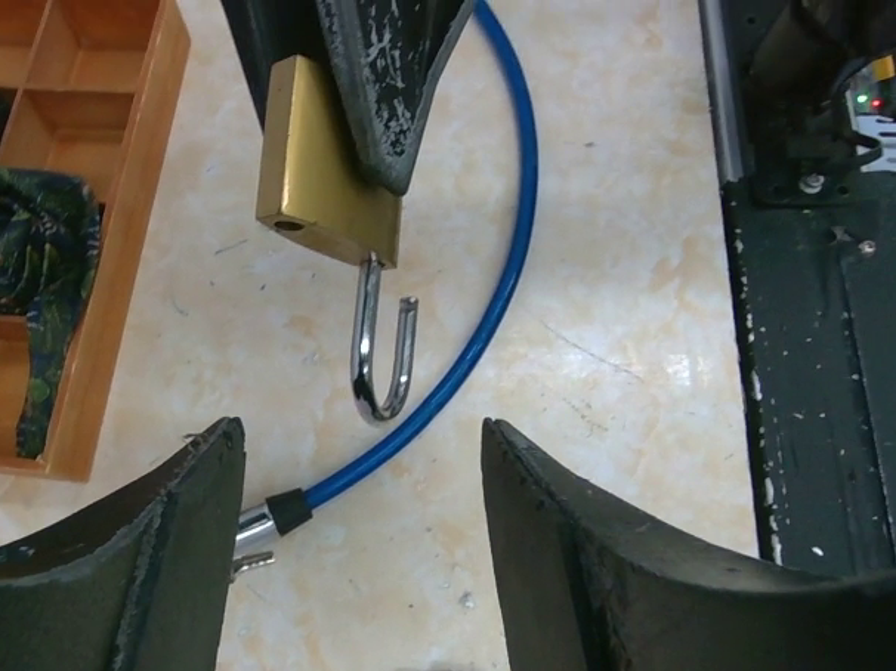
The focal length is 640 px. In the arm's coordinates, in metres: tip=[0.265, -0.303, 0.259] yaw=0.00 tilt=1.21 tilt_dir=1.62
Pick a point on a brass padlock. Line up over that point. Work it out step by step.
Brass padlock: pixel (323, 206)
Spot straight below the gripper: (417, 523)
Error right in the image ≈ -0.001 m
Error up in the image ≈ 0.033 m
Image right, in the arm's axes = (cos(yaw), sin(yaw)) = (cos(0.00), sin(0.00)) = (1.000, 0.000)
Image up, in the arm's axes = (-sin(yaw), cos(yaw)) = (0.000, 1.000)
Move = error right × image right + error up × image up = -0.001 × (1.000, 0.000) + 0.033 × (0.000, 1.000) = (-0.001, 0.033) m
Goal = tip + move = (0.265, -0.303) + (-0.001, 0.033) = (0.264, -0.270) m
Distance to move = √((-0.001)² + 0.033²) = 0.033 m
Lined up before moving (within 0.02 m)? 0.033 ≥ 0.02, so no
